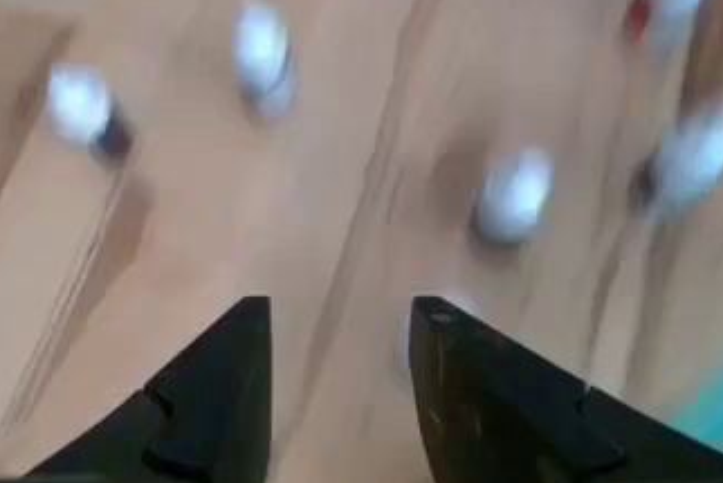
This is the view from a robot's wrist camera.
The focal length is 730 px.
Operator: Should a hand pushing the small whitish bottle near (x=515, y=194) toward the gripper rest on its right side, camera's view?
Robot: yes
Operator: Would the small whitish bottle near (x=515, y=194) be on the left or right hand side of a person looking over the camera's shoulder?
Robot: right
